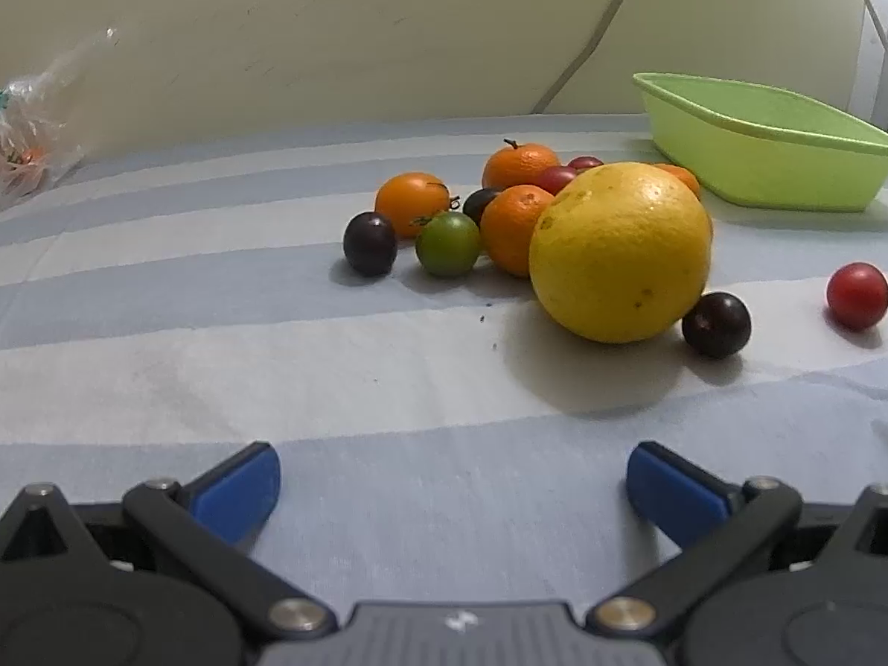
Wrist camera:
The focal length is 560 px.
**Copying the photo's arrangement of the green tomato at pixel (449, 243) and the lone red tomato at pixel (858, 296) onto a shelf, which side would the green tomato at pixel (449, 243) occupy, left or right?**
left

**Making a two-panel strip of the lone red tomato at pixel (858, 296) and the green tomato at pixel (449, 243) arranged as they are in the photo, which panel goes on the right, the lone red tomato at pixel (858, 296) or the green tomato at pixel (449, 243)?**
the lone red tomato

